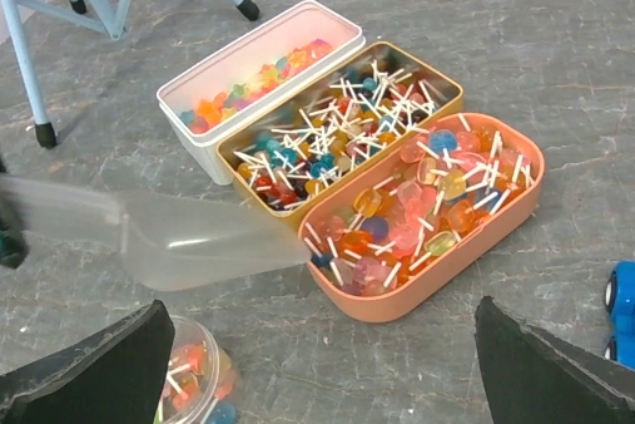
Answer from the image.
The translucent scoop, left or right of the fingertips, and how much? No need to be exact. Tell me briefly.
Roughly 0.07 m left.

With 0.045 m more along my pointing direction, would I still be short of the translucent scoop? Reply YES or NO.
YES

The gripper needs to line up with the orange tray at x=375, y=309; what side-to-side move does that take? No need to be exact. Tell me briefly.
Close to 0.03 m right.

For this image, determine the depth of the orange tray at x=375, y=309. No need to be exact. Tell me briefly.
About 0.36 m from the camera.

